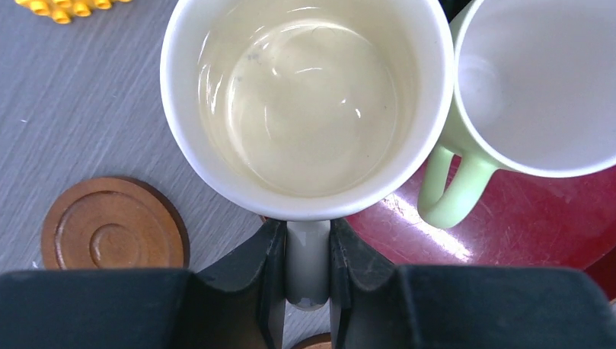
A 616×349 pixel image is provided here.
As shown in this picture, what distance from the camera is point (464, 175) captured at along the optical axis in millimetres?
137

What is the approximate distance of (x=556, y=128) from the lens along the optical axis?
0.142 m

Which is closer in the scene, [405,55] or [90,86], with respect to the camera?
[405,55]

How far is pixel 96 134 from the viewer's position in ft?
0.797

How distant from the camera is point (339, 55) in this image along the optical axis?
14.4 cm

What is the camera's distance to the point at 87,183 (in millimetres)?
236

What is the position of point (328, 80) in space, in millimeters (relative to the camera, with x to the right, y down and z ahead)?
(9, -42, 147)

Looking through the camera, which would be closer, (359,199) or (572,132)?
(359,199)

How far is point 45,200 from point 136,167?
0.079 meters

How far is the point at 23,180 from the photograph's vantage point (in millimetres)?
251

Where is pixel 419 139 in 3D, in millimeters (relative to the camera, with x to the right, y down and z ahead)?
(36, -11, 105)

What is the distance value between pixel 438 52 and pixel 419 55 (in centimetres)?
1.1

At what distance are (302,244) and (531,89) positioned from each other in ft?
0.526

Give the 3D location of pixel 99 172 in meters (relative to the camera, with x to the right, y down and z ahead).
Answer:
(-0.156, -0.001, 0.246)

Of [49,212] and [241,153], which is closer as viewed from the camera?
[241,153]

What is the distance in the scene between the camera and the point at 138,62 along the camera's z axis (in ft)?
0.770

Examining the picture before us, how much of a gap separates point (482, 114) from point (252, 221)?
0.565ft

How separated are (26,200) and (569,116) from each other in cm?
35.2

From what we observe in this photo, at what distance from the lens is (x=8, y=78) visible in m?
0.243

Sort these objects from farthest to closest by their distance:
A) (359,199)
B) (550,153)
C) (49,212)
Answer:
(49,212), (550,153), (359,199)

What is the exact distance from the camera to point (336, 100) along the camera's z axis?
0.486 feet

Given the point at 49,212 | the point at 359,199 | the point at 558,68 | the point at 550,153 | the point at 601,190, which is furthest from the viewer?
the point at 49,212

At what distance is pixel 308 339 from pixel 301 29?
0.214m
